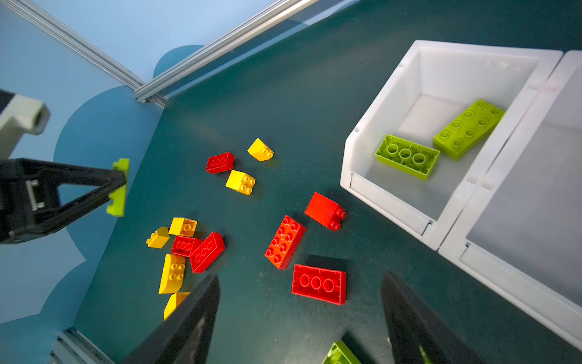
To place the end bin near x=390, y=202 at the red brick near x=317, y=284, would a person move it down or up in the picture? -> Down.
Camera stays still; the end bin near x=390, y=202 moves. Right or left to be horizontally centred? -> Left.
Considering only the image, should the red brick near x=317, y=284 be slid left or right to align with the gripper? -> Left.
